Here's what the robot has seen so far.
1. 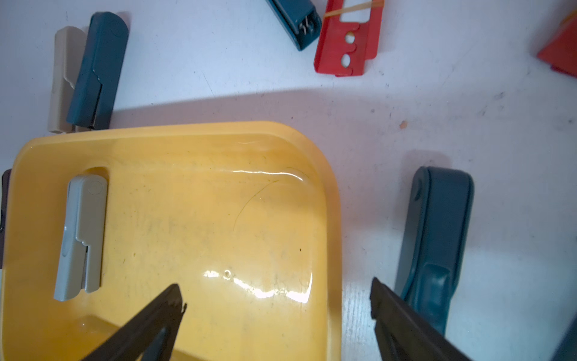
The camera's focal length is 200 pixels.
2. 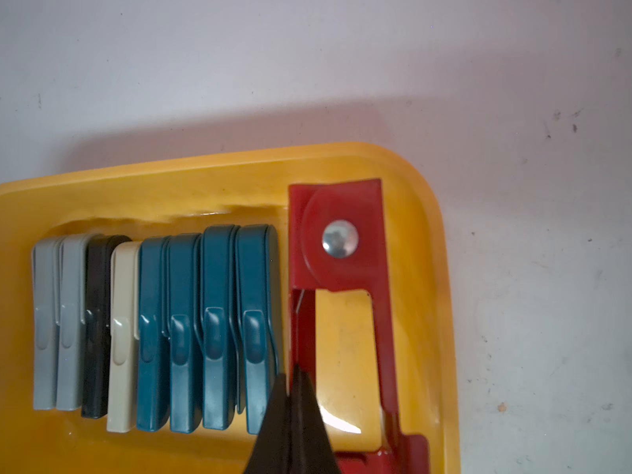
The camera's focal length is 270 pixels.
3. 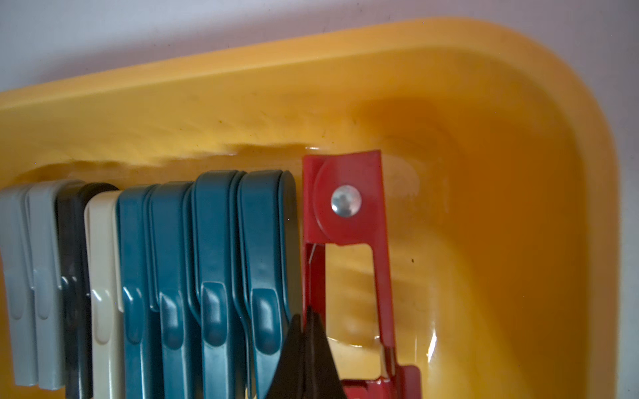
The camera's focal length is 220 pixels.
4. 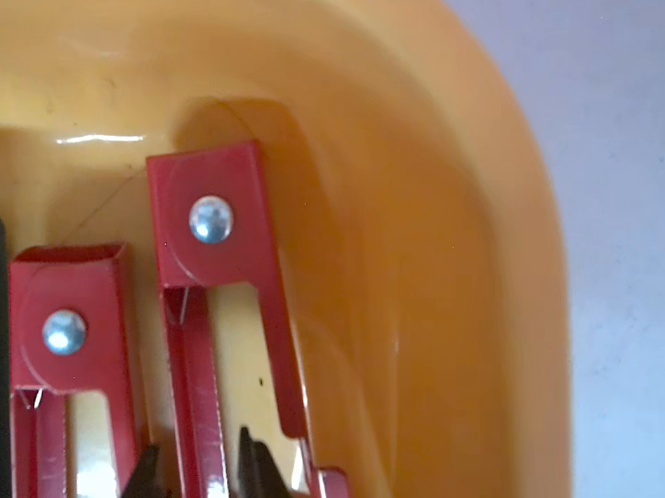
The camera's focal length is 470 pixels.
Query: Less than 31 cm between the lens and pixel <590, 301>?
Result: Yes
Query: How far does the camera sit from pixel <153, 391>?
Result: That's 12.3 cm.
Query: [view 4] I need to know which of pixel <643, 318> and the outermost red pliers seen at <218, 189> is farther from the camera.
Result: Looks like pixel <643, 318>.
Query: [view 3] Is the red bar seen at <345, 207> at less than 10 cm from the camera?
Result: Yes
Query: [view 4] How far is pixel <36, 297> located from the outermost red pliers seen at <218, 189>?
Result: 4.8 cm
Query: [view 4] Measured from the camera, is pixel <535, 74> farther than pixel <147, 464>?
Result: Yes
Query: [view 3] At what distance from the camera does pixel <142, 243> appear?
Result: Roughly 14.0 cm.
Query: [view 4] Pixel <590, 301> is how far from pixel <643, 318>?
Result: That's roughly 1.4 cm.
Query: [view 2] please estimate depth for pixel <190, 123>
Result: About 24.2 cm from the camera.
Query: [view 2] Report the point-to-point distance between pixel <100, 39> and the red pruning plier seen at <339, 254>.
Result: Roughly 35.3 cm in a straight line.
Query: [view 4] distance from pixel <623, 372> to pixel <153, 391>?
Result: They're about 12.5 cm apart.
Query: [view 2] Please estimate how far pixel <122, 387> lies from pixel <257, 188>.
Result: 18.4 cm
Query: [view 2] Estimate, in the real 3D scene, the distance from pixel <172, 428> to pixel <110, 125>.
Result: About 26.6 cm apart.
